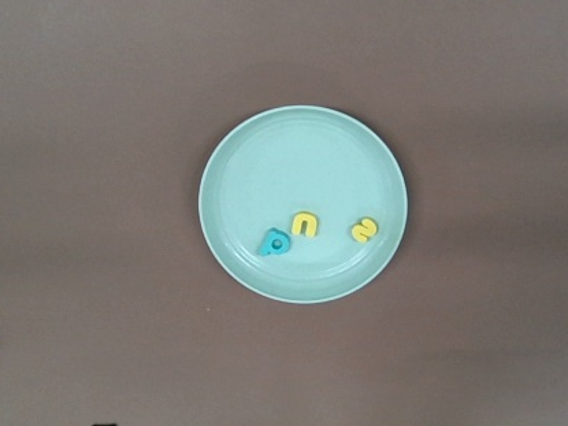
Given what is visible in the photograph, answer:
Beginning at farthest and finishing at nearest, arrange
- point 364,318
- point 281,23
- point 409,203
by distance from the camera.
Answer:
point 364,318, point 409,203, point 281,23

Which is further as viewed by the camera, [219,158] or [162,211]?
[162,211]

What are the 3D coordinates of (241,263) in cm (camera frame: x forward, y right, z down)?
(54.3, -4.3, 5.2)

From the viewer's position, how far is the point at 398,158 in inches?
19.83

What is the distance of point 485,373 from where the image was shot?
579 millimetres

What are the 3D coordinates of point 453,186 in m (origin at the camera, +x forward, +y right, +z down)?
(0.508, 0.165, -0.025)

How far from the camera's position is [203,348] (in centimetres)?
60.1

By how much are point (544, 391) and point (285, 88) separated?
0.44 m

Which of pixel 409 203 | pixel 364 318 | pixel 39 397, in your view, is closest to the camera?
pixel 409 203

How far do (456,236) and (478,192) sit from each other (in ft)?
0.16

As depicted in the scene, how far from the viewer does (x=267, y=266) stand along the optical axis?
0.55 meters

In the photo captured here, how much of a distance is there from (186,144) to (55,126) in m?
0.13

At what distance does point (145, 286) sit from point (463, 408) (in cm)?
39.1

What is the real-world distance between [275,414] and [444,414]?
0.20m

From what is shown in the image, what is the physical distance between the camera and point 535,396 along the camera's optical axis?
0.58 metres

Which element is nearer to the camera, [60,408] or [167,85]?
[167,85]

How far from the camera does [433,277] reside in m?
0.54

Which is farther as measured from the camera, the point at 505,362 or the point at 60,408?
the point at 60,408

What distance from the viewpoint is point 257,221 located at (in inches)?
21.06

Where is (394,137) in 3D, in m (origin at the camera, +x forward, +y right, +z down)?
(0.497, 0.104, -0.070)

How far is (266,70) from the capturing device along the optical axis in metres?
0.49

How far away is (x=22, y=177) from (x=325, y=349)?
363 millimetres

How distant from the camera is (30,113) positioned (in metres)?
0.52
